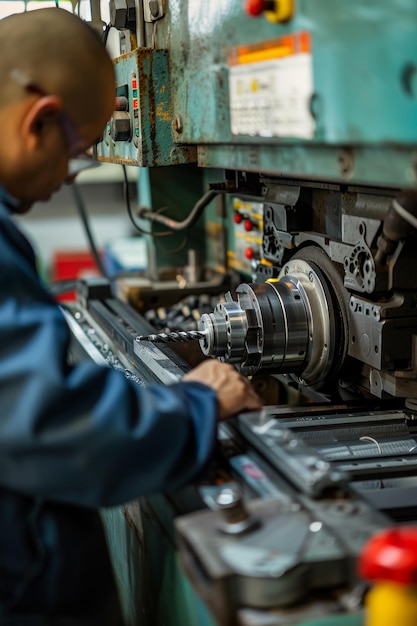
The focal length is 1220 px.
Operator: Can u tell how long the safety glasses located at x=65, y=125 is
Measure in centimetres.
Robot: 15
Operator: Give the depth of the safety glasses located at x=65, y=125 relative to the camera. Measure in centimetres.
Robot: 154
